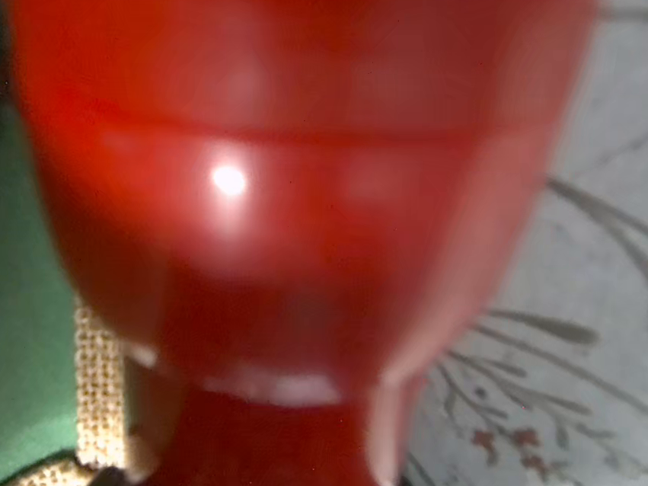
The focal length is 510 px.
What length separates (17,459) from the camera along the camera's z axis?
92mm

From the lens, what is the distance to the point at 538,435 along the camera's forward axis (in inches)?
3.41

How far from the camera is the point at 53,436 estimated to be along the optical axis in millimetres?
97

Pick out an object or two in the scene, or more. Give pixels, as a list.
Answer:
- red flashlight (297,113)

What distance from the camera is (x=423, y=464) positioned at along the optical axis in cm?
9.4

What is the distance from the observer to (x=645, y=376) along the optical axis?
7.9 centimetres

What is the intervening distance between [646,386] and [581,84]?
0.137 feet

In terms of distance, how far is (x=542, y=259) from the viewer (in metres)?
0.074

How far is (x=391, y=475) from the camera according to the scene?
0.265 feet

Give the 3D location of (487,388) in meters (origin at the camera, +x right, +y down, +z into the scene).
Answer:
(0.024, 0.020, 0.085)

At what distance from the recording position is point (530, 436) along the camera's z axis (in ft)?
0.285

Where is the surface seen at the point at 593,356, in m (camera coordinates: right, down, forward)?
(0.037, 0.014, 0.079)
